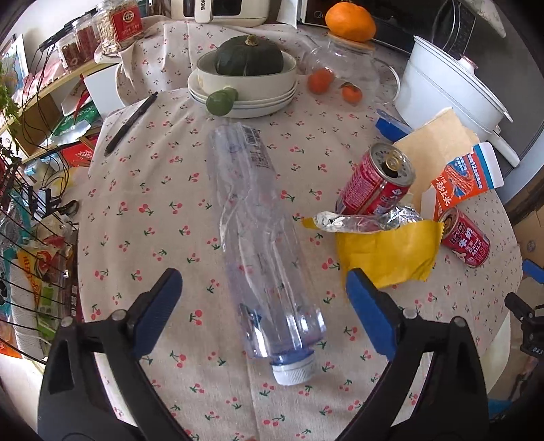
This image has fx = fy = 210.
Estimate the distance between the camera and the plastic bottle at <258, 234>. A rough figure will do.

roughly 14 cm

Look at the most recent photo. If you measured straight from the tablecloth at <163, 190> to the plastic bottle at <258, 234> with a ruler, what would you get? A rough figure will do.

roughly 14 cm

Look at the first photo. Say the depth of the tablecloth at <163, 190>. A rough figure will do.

roughly 21 cm

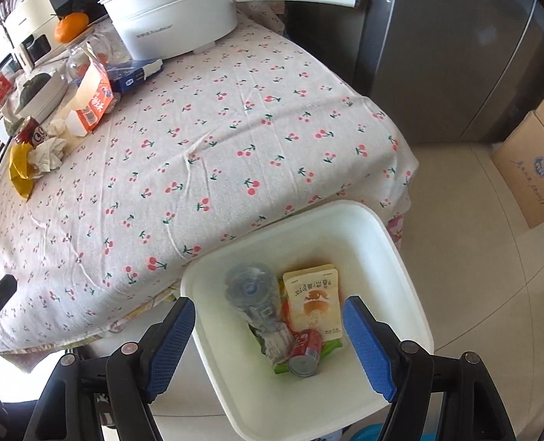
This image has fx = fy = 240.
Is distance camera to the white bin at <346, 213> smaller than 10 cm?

no

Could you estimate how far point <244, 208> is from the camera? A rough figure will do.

roughly 20 cm

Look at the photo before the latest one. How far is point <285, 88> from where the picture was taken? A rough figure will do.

roughly 25 cm

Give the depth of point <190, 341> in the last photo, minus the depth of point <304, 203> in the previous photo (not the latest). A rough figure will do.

22 cm

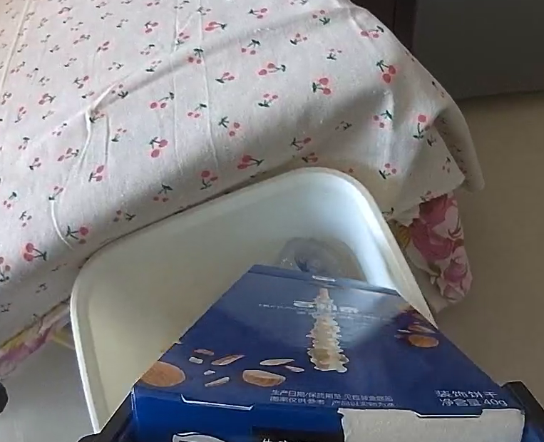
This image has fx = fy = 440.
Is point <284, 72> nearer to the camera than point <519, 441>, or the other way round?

point <519, 441>

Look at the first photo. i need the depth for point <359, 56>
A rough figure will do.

roughly 24 cm

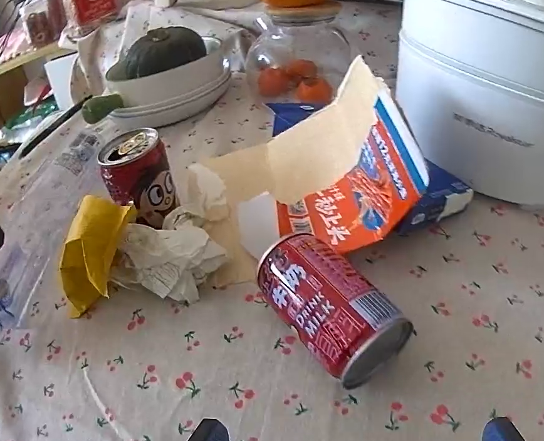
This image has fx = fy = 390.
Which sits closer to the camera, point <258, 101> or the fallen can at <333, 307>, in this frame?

the fallen can at <333, 307>

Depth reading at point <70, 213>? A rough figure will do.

roughly 36 cm

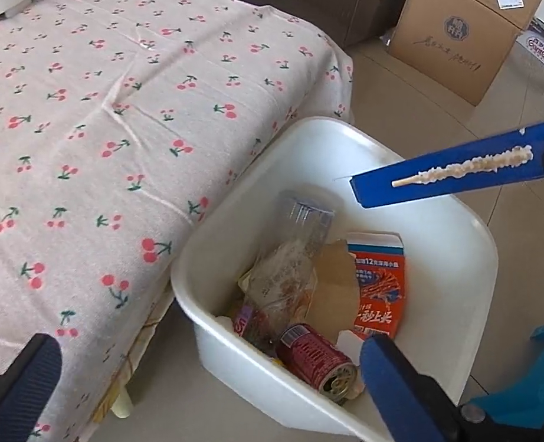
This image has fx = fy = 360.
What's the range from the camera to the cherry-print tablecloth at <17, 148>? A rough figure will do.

roughly 19 cm

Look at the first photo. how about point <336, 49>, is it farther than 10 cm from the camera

yes

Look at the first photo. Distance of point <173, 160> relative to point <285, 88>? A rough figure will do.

roughly 18 cm

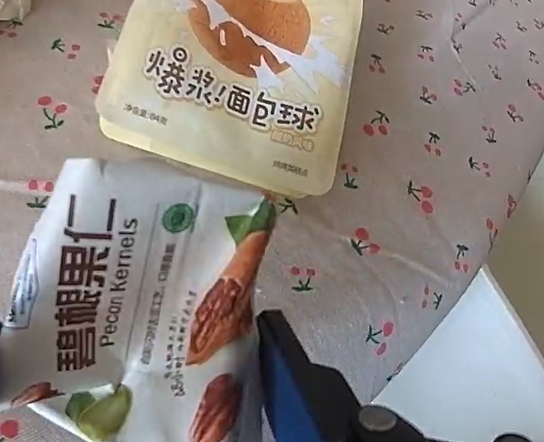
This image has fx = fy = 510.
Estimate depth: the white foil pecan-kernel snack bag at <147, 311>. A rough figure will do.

roughly 11 cm

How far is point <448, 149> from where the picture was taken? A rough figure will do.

roughly 25 cm

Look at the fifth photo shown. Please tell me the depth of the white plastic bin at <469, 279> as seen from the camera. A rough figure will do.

roughly 30 cm

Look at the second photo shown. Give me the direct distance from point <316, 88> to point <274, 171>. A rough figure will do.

roughly 13 cm

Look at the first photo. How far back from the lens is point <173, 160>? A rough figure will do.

roughly 24 cm

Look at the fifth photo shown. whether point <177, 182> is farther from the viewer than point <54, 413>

yes

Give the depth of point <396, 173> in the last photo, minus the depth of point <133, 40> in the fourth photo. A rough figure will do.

-34 cm

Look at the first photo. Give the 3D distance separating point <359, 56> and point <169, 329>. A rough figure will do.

roughly 43 cm

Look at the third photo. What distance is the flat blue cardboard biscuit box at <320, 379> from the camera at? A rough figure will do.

roughly 10 cm

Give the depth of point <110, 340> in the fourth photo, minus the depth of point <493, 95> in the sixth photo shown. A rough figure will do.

-4 cm

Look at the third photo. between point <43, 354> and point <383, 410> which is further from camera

point <43, 354>

